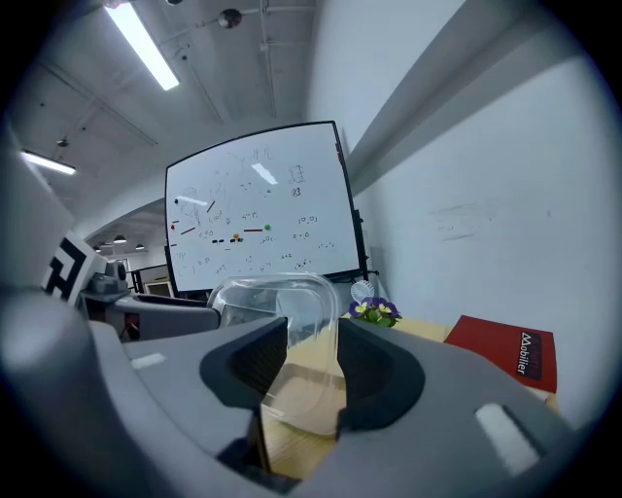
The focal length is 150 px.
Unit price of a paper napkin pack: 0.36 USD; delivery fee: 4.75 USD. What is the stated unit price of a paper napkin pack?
The stated unit price of a paper napkin pack is 0.36 USD.
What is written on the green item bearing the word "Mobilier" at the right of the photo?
The item bearing the word "Mobilier" is red, not green.
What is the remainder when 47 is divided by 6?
The remainder when 47 is divided by 6 is 5.
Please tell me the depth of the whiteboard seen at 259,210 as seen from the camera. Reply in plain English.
I'd estimate 72.0 centimetres.
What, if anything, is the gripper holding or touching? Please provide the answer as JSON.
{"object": "clear plastic container", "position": "between the gripper fingers"}
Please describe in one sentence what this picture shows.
A wide-angle view past a grey gripper with black finger pads shows a clear plastic container, a wooden surface with purple and yellow flowers and a red item, and a large board with writing mounted in a white room.
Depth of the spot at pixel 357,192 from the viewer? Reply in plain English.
Around 109.3 centimetres.
